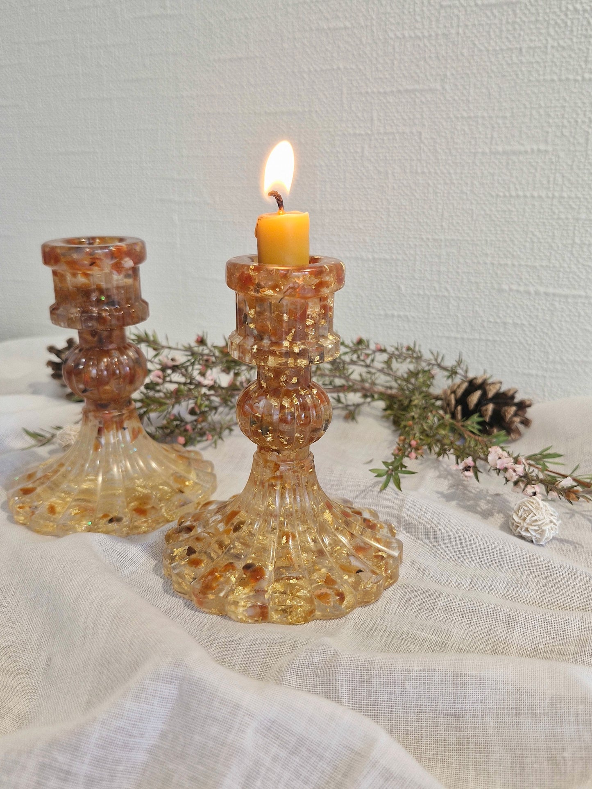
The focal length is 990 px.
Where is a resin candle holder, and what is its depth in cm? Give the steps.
Location: (281, 489)
Edge pixels: (281, 622), (284, 268)
Apparent size = √((284 − 281)² + (622 − 268)²) = 354 px
Physical size ≈ 12.2 cm
Distance from the camera = focal length × physical size / apparent size = 990 × 12.2 / 354 = 34.1 cm
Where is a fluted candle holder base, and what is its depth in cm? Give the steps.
Location: (110, 416)
Edge pixels: (94, 236), (113, 532)
Apparent size = √((113 − 94)² + (532 − 236)²) = 297 px
Physical size ≈ 11.8 cm
Distance from the camera = focal length × physical size / apparent size = 990 × 11.8 / 297 = 39.3 cm
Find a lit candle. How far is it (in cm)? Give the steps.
Location: (282, 223)
Edge pixels: (279, 143), (283, 266)
Apparent size = √((283 − 279)² + (266 − 143)²) = 123 px
Physical size ≈ 4.0 cm
Distance from the camera = focal length × physical size / apparent size = 990 × 4.0 / 123 = 32.2 cm
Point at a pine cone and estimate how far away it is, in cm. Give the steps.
Location: (487, 405)
Edge pixels: (443, 390), (530, 420)
Apparent size = √((530 − 443)² + (420 − 390)²) = 92 px
Physical size ≈ 4.4 cm
Distance from the camera = focal length × physical size / apparent size = 990 × 4.4 / 92 = 47.3 cm
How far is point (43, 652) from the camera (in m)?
0.32
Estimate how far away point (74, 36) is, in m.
0.56
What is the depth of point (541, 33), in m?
0.46
